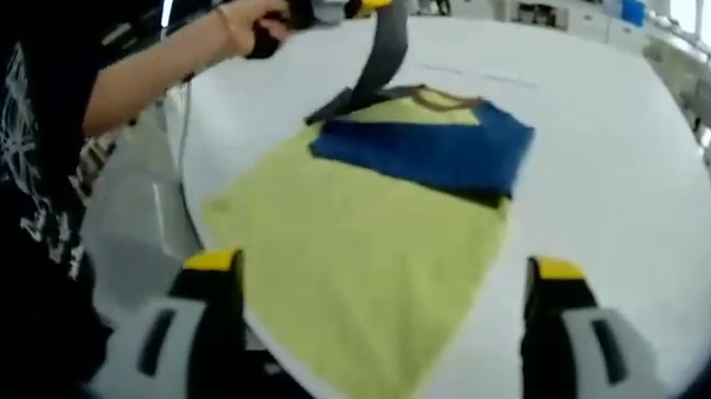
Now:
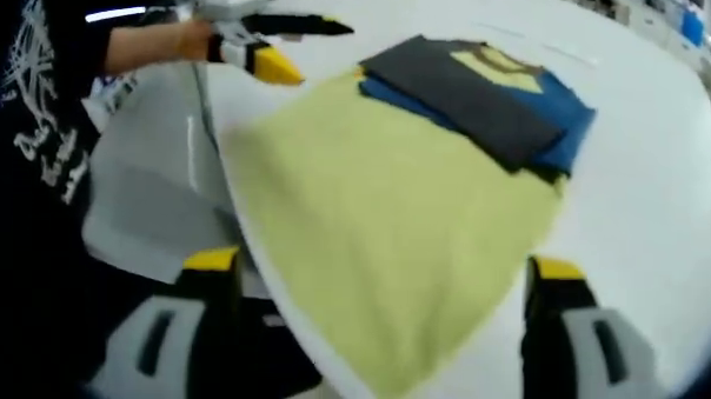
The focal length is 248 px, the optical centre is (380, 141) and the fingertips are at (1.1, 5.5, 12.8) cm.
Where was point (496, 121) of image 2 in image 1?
[436, 159]
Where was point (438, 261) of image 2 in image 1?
[399, 291]
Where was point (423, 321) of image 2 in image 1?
[396, 343]
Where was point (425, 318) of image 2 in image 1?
[397, 340]
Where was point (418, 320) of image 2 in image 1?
[391, 342]
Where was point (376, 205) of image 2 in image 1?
[337, 253]
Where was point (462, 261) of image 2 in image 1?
[421, 291]
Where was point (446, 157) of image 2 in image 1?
[394, 201]
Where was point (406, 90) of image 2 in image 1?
[352, 144]
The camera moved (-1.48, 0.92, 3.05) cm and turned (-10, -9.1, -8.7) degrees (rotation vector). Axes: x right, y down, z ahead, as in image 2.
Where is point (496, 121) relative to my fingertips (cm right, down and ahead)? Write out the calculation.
In image 1: (436, 159)
Lens distortion: too large to triangulate
Depth ~ 25.8 cm
Right of the camera ~ 13.1 cm
Down from the camera ~ -2.2 cm
Offset = (right, down, depth) - fingertips = (13.1, -2.2, 25.8) - (1.1, 5.5, 12.8) = (12.0, -7.7, 13.0) cm
Between the fingers? no
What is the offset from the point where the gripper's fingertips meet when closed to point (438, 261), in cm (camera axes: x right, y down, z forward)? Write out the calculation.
In image 1: (399, 291)
Lens distortion: too large to triangulate
Depth ~ 17.1 cm
Right of the camera ~ 4.5 cm
Down from the camera ~ 9.3 cm
Offset = (right, down, depth) - fingertips = (4.5, 9.3, 17.1) - (1.1, 5.5, 12.8) = (3.4, 3.8, 4.3) cm
Between the fingers? no
